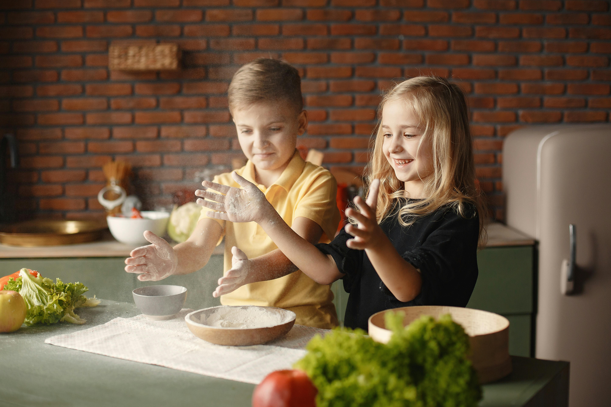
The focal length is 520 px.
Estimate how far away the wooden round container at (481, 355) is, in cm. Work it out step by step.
Opposite edges: (372, 314), (512, 370)
Real size ≈ 22.6 cm
Size in the image = √((512 - 372)² + (370 - 314)²) = 151 px
Distance = focal length × real size / size in the image = 520 × 22.6 / 151 = 77.8 cm
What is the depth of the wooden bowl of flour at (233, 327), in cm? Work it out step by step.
Opposite edges: (186, 324), (294, 324)
Real size ≈ 20.2 cm
Size in the image = 294 - 186 = 108 px
Distance = focal length × real size / size in the image = 520 × 20.2 / 108 = 97.3 cm
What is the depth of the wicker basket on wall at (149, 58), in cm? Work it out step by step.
Opposite edges: (109, 58), (181, 56)
Real size ≈ 33.5 cm
Size in the image = √((181 - 109)² + (58 - 56)²) = 72 px
Distance = focal length × real size / size in the image = 520 × 33.5 / 72 = 241.9 cm
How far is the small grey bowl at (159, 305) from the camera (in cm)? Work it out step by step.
Opposite edges: (132, 296), (186, 296)
Real size ≈ 11.1 cm
Size in the image = 186 - 132 = 54 px
Distance = focal length × real size / size in the image = 520 × 11.1 / 54 = 106.9 cm
